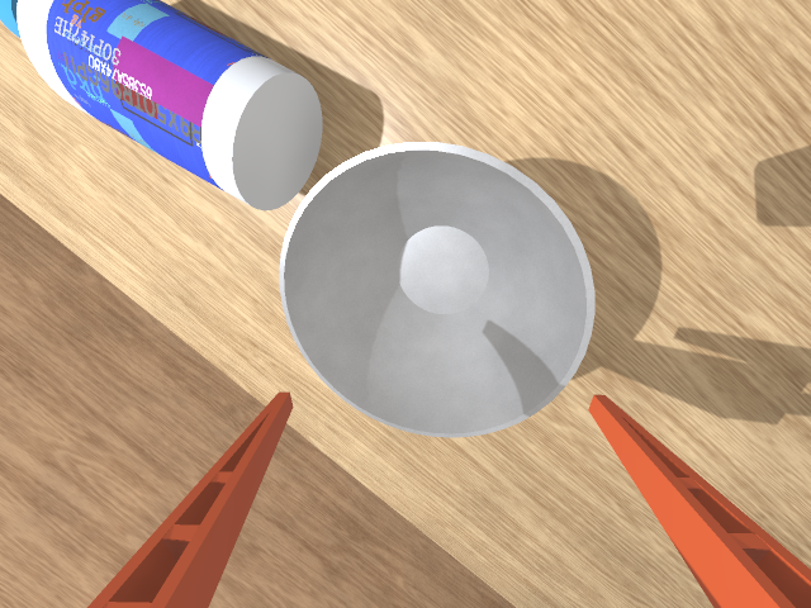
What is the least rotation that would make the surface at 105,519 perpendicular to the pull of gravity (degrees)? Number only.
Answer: 90
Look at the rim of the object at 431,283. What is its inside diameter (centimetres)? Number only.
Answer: 12
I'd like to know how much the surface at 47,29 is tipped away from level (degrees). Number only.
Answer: 8
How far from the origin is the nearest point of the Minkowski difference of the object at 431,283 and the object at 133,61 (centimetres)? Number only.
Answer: 3
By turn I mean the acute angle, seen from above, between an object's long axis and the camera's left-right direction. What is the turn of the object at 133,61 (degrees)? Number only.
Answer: 25
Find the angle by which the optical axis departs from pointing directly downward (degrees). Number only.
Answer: 29
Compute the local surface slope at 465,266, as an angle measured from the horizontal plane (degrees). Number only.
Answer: 0
